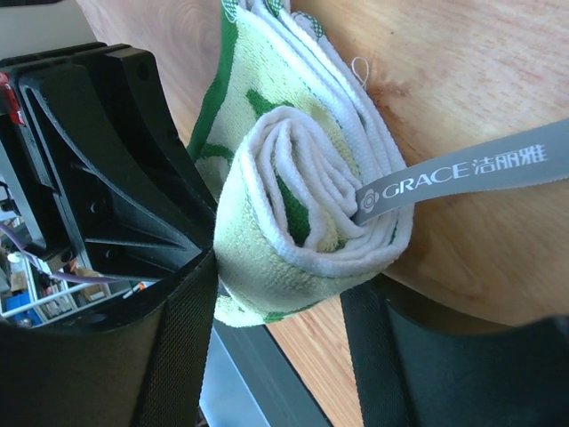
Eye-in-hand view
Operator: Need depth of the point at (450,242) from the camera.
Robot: around 0.11 m
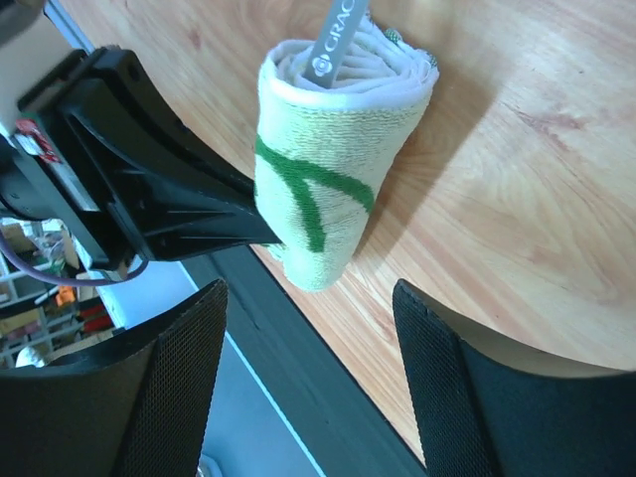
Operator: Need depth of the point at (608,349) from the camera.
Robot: around 0.15 m
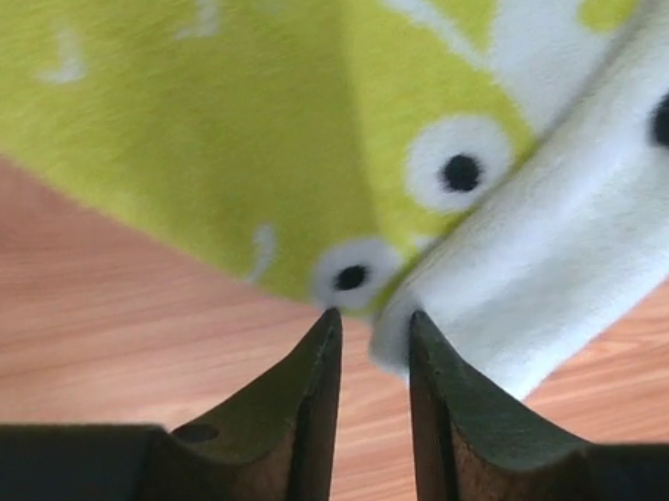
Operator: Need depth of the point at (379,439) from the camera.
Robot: around 0.20 m
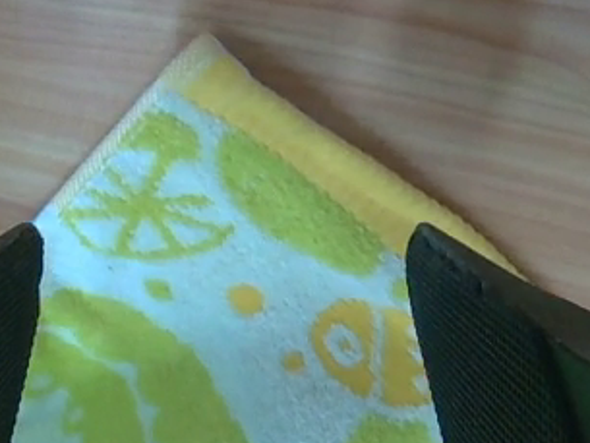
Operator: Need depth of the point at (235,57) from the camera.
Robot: around 0.17 m
